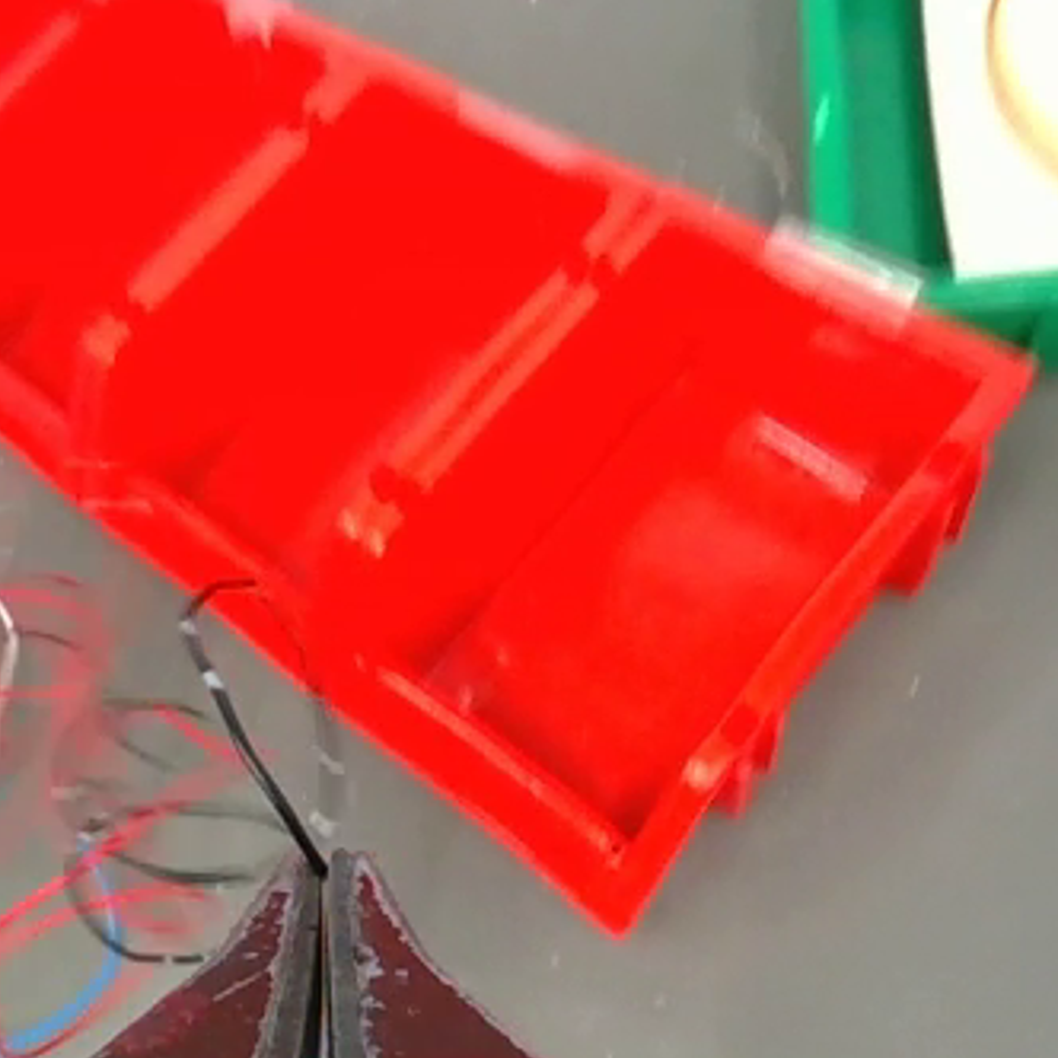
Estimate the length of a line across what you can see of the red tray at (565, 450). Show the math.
Physical span ~ 18.2 cm
Edge pixels: (151, 557), (507, 111)
Apparent span = sqrt((507 - 151)**2 + (557 - 111)**2) = 571 px
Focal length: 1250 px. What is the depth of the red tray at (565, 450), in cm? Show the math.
Depth = focal length * physical span / apparent span = 1250 * 18.2 / 571 = 39.8 cm
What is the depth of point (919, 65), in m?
0.439
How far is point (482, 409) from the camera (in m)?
0.359
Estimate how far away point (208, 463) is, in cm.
46.5
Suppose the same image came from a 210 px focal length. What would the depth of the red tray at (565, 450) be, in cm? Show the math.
Depth = focal length * physical span / apparent span = 210 * 18.2 / 571 = 6.7 cm
